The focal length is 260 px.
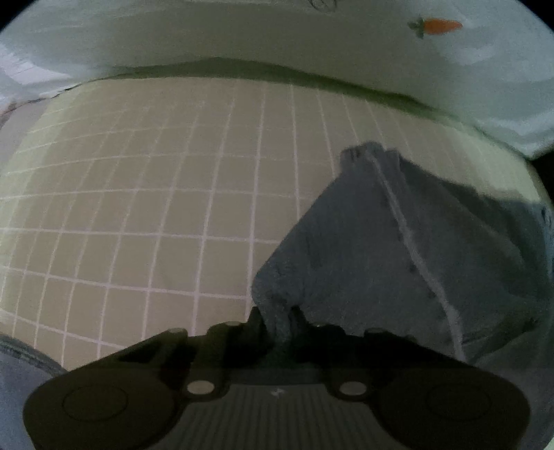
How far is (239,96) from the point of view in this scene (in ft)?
0.938

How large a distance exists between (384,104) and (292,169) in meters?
0.226

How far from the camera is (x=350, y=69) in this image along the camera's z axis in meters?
0.315

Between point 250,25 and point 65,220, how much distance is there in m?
0.307

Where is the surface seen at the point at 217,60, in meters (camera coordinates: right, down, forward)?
(-0.087, -0.254, 0.303)

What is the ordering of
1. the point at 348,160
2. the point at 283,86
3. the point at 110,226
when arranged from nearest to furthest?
the point at 110,226 → the point at 348,160 → the point at 283,86

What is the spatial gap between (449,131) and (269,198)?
367mm

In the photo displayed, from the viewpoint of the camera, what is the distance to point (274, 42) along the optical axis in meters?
0.271

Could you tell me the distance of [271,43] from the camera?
274 mm

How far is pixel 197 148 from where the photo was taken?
0.775 ft

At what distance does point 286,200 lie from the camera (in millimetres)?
222

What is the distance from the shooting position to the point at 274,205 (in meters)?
0.218

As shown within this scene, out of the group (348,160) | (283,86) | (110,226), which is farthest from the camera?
(283,86)

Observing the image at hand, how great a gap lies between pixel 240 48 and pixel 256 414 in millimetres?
380

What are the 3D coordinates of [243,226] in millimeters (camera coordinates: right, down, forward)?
(-27, -7, 205)

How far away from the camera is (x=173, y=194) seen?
0.686 ft

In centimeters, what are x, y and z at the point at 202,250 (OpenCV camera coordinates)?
(-5.7, 1.2, 19.1)

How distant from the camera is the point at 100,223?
18.7cm

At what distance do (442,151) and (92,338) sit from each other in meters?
0.467

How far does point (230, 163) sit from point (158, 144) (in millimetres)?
83

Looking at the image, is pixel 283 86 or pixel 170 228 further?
pixel 283 86

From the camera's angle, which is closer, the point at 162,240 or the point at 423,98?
the point at 162,240

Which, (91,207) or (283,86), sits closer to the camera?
(91,207)
